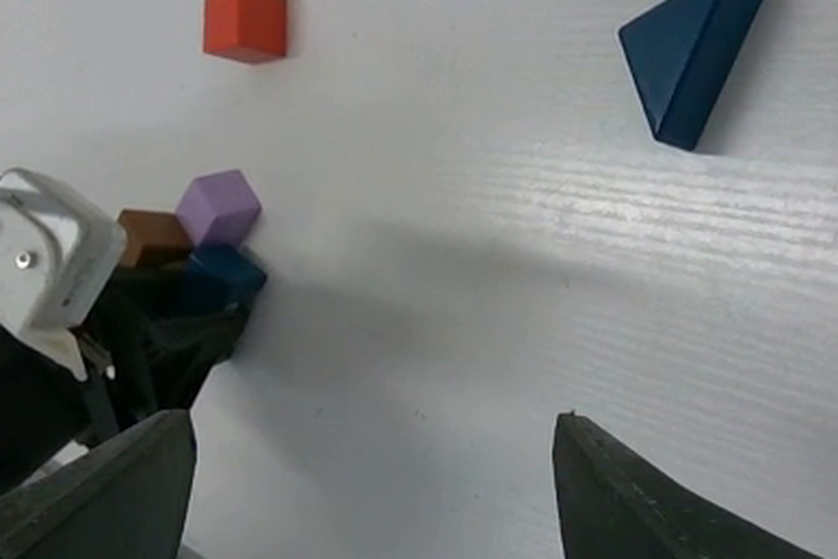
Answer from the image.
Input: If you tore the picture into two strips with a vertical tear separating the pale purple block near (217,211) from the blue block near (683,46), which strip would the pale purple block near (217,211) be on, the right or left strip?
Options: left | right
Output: left
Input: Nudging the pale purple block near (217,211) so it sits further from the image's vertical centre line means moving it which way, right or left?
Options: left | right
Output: left
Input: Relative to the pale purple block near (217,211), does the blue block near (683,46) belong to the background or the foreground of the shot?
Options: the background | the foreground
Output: the foreground
